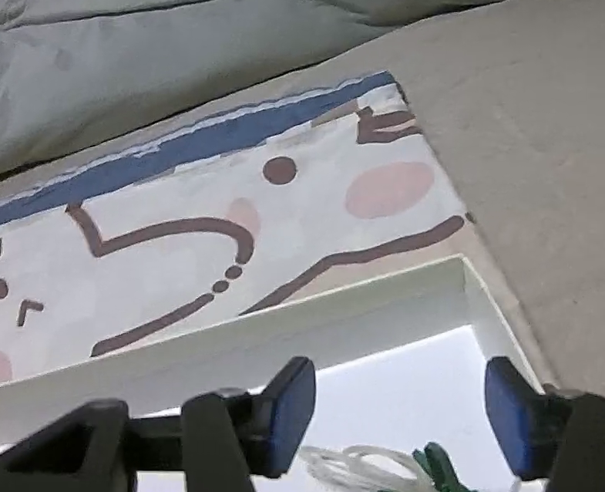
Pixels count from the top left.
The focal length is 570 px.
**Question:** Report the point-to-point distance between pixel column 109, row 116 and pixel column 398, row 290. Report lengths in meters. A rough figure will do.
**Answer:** 0.44 metres

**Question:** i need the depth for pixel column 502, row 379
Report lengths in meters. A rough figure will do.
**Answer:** 0.11 metres

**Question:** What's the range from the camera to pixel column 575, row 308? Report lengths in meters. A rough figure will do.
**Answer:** 0.29 metres

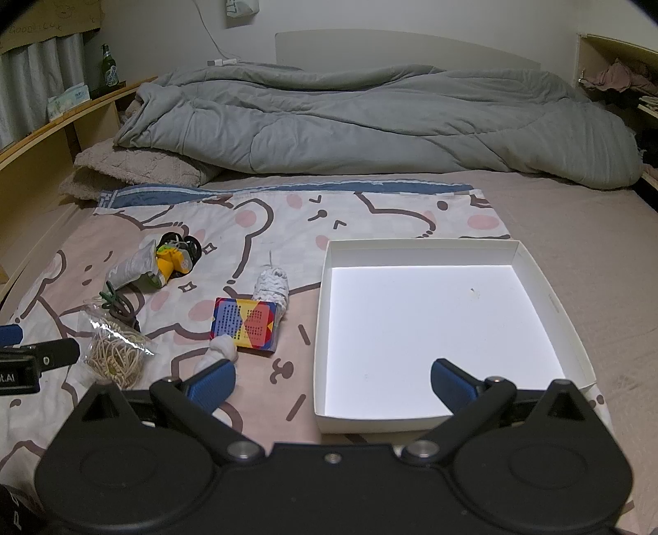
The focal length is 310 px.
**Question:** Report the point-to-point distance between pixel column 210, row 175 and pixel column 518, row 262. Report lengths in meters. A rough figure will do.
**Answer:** 0.79 metres

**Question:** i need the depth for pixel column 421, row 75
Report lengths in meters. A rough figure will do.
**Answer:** 0.91 metres

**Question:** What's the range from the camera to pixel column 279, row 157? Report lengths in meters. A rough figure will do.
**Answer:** 0.73 metres

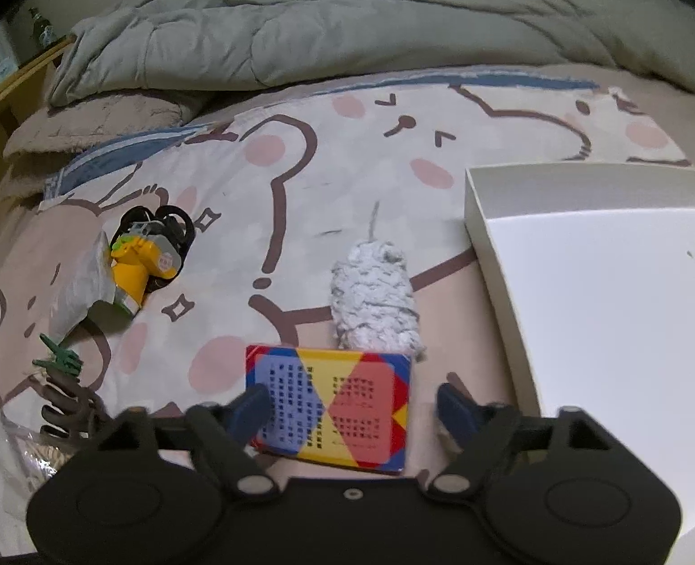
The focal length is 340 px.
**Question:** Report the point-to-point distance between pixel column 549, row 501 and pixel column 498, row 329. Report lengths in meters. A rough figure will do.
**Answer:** 0.16 metres

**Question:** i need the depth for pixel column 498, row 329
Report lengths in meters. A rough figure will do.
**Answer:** 0.19 metres

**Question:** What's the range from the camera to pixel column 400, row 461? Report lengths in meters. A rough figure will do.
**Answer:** 0.14 metres

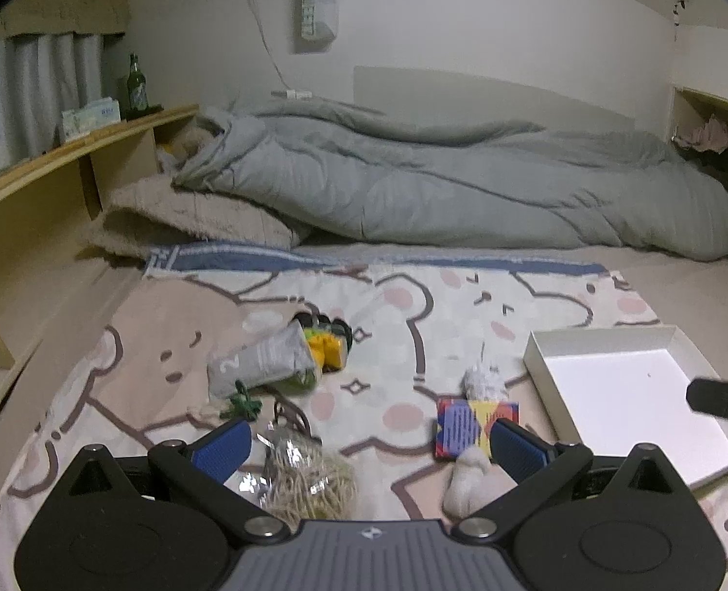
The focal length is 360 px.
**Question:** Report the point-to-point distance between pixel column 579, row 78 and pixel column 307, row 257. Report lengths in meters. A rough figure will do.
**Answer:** 1.27 metres

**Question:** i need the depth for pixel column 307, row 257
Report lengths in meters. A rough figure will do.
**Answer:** 0.71 metres

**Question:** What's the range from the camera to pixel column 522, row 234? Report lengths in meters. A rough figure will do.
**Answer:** 0.79 metres

